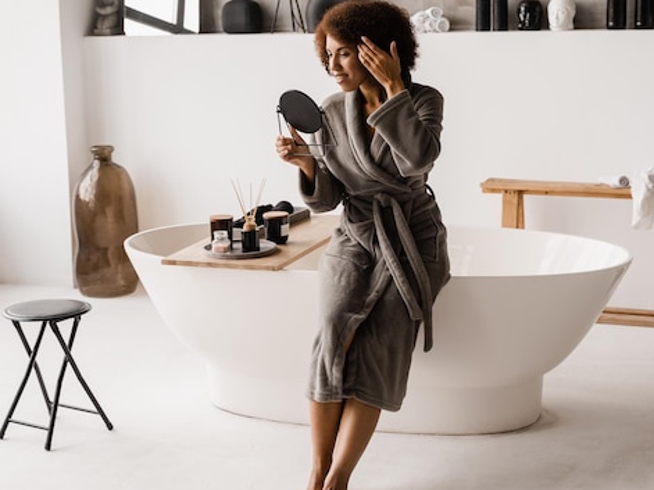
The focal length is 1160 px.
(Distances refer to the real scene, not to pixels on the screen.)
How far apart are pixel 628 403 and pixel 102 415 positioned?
180 cm

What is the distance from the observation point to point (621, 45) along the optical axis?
508cm

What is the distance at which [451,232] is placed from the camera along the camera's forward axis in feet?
14.7

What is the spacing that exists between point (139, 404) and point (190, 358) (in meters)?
0.56

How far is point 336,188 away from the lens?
3.42m

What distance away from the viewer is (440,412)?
12.2 ft

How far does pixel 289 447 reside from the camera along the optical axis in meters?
3.63

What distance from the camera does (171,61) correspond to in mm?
5727

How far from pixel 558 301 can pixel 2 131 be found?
3352mm

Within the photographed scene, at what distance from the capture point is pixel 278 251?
3773 mm

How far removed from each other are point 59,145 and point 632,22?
9.11 feet

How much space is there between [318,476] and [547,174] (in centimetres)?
248

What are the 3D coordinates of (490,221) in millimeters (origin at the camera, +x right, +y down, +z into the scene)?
(758, -109, 5397)

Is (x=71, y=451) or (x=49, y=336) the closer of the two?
(x=71, y=451)

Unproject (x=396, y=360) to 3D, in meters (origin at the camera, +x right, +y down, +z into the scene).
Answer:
(0.19, 0.32, 3.24)

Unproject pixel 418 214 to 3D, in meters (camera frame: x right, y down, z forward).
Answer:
(0.27, -0.09, 3.38)

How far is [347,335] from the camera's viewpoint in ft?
10.5

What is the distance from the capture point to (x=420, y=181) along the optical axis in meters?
3.36

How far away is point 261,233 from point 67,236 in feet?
7.02

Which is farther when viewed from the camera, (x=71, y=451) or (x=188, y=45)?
(x=188, y=45)

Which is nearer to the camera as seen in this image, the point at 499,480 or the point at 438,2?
the point at 499,480
